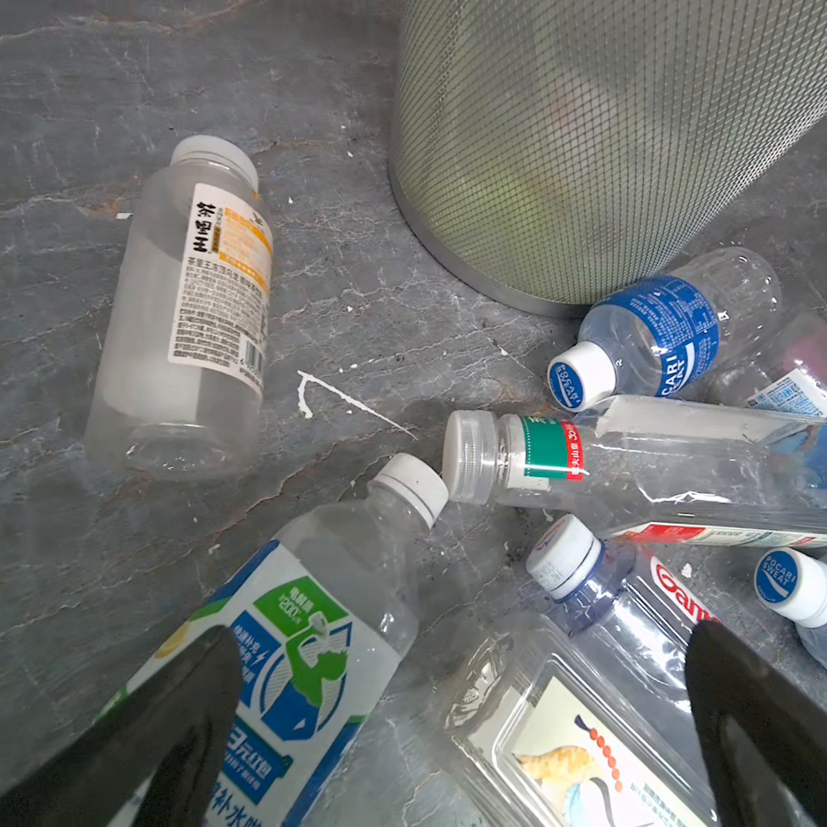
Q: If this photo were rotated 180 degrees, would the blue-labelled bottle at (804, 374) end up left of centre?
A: yes
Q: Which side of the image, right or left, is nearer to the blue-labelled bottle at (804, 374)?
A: right
